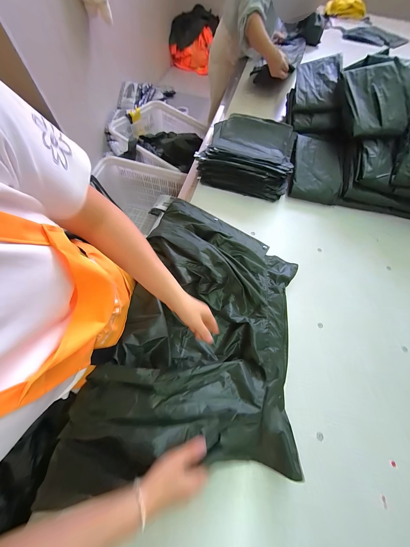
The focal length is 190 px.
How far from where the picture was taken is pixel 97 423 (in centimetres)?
35.4

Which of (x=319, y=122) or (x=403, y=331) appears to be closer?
(x=403, y=331)

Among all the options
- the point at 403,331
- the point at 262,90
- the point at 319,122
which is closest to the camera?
the point at 403,331

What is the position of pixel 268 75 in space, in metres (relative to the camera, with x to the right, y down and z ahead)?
(0.315, -0.988, 0.954)

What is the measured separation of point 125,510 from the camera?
0.874 ft

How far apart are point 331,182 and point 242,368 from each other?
70.6cm

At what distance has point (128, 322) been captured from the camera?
481 mm

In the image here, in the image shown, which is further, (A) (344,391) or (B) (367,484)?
(A) (344,391)

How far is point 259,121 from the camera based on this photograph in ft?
2.66

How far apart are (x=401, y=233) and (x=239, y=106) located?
100.4 cm

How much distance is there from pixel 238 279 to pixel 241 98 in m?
1.12

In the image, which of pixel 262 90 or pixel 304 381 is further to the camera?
pixel 262 90

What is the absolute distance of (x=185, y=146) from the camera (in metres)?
1.29

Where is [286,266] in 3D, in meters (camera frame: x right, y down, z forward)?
(0.239, -0.020, 0.562)

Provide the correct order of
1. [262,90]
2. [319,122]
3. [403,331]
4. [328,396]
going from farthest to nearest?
[262,90], [319,122], [403,331], [328,396]

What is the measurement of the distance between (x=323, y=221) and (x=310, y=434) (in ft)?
1.98

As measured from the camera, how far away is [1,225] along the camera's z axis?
149 millimetres

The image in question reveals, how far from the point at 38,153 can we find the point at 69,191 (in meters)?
0.05

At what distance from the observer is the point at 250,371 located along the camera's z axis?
0.43 metres

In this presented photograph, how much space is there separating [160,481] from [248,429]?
170 mm

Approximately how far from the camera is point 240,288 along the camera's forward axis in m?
0.50

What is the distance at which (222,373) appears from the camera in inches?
16.54

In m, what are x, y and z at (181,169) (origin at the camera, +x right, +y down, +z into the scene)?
(-0.164, -0.735, 1.352)
